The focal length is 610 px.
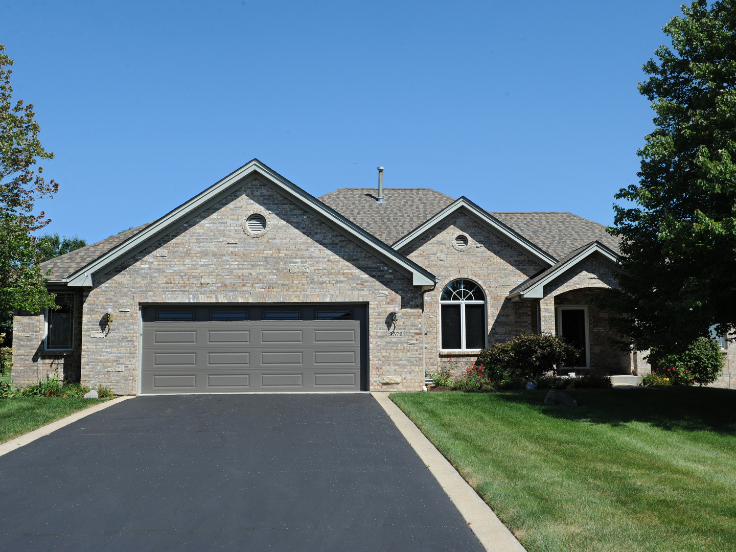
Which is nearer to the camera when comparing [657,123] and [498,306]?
[657,123]

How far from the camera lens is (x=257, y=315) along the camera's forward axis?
1669 cm

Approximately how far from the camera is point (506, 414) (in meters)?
12.8

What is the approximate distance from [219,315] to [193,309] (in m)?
0.70

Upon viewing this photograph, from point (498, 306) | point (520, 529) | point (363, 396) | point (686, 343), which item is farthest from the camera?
point (498, 306)

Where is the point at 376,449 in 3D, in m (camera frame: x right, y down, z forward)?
(0.14, 2.78, 9.80)

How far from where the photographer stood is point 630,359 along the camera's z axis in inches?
779

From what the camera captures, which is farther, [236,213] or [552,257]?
[552,257]

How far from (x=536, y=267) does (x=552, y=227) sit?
4.29 meters

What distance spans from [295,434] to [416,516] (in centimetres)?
478

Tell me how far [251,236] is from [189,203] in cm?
183

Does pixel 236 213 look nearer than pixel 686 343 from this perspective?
No

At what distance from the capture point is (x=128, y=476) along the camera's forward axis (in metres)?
8.28

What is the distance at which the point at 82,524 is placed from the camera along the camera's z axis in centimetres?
644

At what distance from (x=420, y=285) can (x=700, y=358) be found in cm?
974

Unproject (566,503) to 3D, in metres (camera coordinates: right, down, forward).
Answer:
(2.23, 2.57, 6.83)

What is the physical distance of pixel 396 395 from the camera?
1554 cm

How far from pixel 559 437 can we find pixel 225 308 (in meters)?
9.63

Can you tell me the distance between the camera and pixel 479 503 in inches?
276

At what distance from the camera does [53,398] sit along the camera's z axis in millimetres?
15407

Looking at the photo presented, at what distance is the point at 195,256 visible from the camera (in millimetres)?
16584

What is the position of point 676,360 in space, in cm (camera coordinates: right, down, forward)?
(973, 267, 1902)

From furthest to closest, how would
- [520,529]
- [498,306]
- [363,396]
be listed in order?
[498,306] > [363,396] > [520,529]
